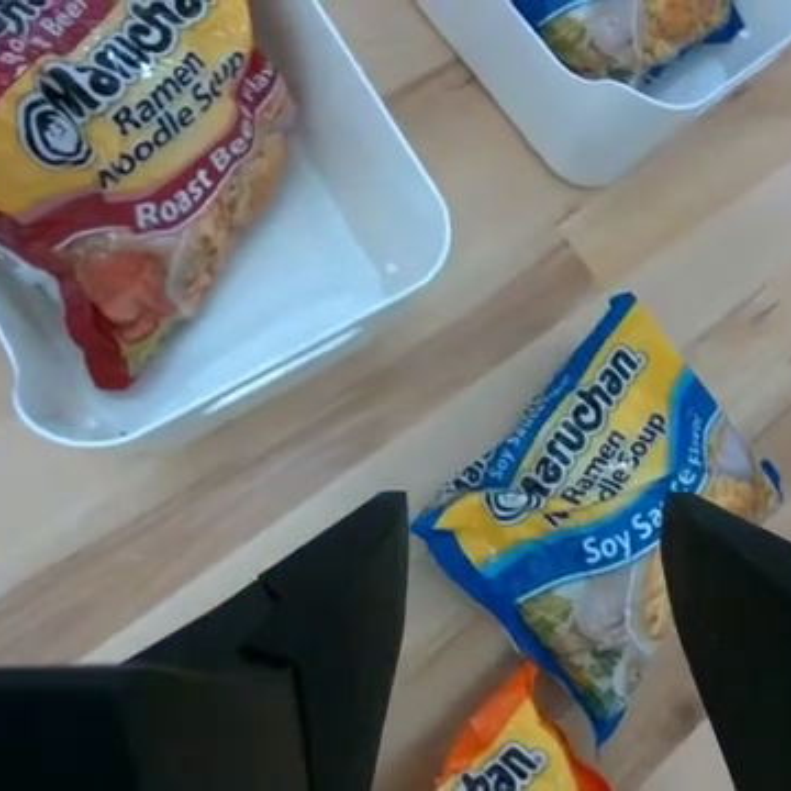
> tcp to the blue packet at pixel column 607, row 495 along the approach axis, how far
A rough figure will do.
Close to 14 centimeters.
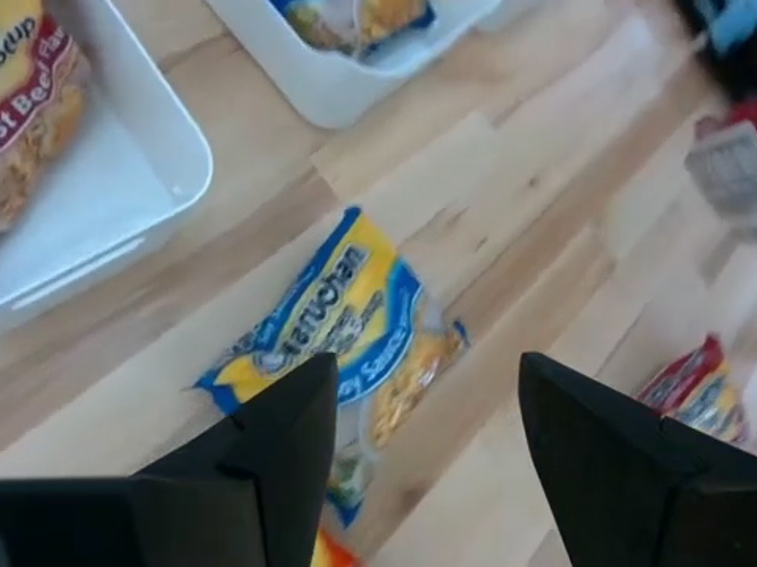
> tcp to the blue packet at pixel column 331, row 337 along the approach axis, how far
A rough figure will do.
Close to 15 centimeters.
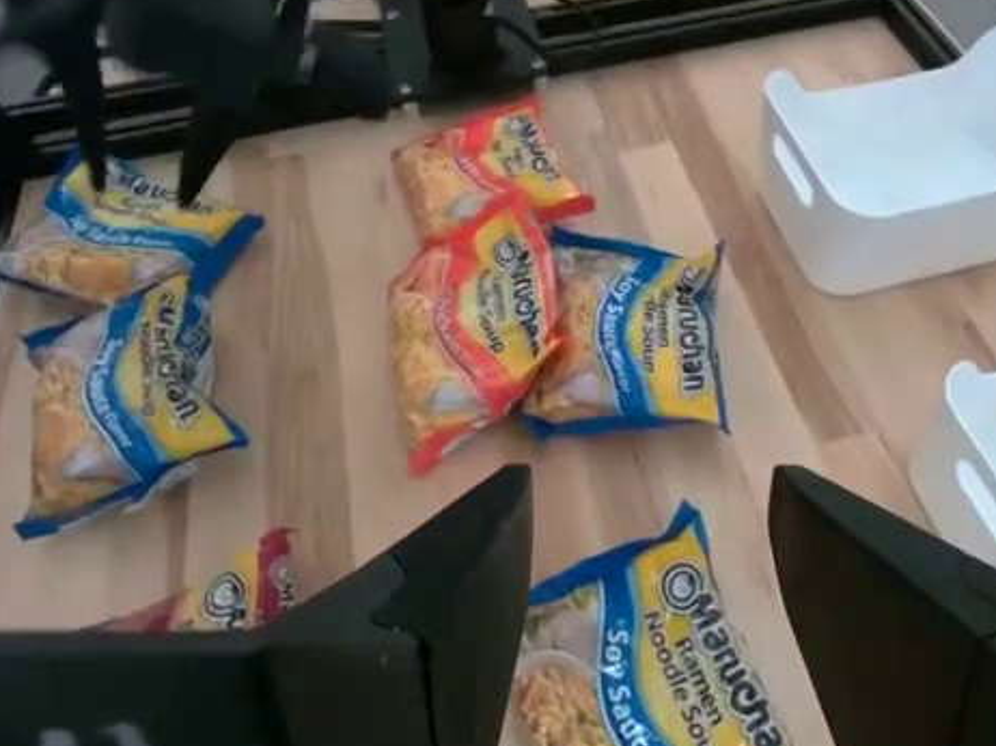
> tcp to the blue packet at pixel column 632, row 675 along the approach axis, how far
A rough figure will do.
Close to 14 centimeters.
